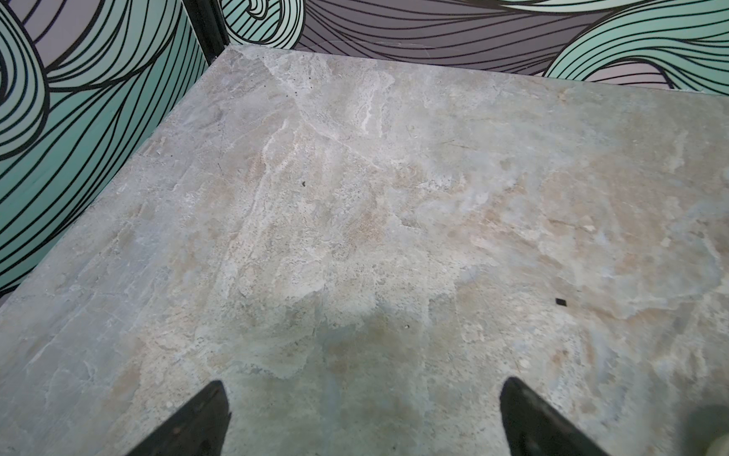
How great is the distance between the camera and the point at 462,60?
376mm

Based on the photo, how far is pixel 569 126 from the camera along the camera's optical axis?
288 mm

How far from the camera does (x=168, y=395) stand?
152 millimetres

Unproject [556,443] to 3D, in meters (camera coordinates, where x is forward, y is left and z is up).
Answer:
(0.067, -0.046, -0.048)

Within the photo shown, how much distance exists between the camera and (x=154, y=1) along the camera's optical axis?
0.990 feet

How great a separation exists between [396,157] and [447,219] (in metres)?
0.077

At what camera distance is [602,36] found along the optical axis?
337 millimetres

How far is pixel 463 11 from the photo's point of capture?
0.340m

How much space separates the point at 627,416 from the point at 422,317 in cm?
11.3

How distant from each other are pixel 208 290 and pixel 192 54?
12.73 inches

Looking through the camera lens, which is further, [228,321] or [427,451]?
[228,321]

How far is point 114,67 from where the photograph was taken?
0.271 m

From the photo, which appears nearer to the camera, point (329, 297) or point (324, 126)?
point (329, 297)

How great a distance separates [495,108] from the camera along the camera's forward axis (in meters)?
0.300

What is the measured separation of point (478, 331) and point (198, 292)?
18.0cm

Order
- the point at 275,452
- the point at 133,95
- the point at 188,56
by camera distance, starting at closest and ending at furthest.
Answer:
the point at 275,452 < the point at 133,95 < the point at 188,56

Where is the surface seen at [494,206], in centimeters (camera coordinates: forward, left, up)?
(22.4, -10.4, 1.6)

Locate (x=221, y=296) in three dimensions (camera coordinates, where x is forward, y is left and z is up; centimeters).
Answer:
(18.4, 9.3, -4.2)

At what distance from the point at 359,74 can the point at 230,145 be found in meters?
0.173

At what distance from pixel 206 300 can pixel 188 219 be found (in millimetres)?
68

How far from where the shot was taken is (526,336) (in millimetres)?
168

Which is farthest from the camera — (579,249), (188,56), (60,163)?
(188,56)

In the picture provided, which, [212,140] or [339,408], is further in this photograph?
[212,140]
